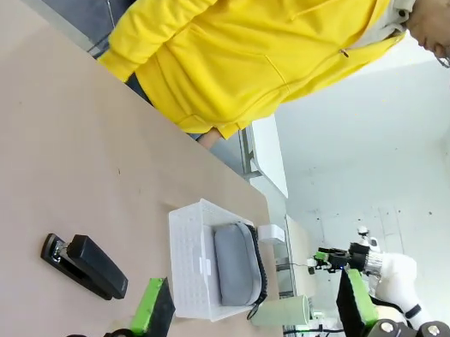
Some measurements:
longest side of the pouch: 19.2 centimetres
the basket depth value: 52.4 centimetres
the pouch camera depth: 65.7 centimetres
the stapler distance from lens: 29.9 centimetres
direct distance the basket seen at x=186, y=259–the pouch seen at x=237, y=264: 16.6 centimetres
